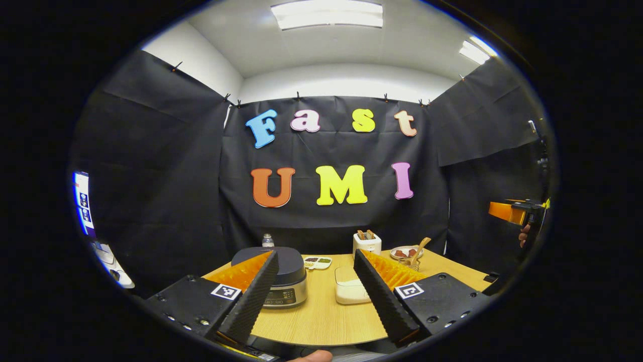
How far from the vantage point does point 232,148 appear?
1.110 m

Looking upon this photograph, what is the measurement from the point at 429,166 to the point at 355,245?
94.3 centimetres

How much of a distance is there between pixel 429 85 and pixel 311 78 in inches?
75.57

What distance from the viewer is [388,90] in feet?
5.307

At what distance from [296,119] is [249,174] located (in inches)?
23.96

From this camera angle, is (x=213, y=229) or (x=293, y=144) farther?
(x=293, y=144)

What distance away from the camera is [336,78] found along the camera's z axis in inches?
71.55

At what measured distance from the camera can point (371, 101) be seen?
127.1 cm

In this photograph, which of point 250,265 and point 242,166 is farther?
point 242,166

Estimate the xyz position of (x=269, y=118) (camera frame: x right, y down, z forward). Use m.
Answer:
(-0.426, -0.615, 1.201)

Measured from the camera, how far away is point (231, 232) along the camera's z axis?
3.287ft

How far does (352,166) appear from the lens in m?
1.136

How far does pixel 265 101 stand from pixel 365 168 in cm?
110.9

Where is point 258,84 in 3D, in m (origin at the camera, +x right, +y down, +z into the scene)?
(-0.990, -1.799, 1.989)

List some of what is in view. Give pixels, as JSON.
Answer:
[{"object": "table", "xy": [321, 317]}]

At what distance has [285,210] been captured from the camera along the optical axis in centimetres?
104.4

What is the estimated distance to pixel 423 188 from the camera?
1061mm

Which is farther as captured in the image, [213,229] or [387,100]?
[387,100]
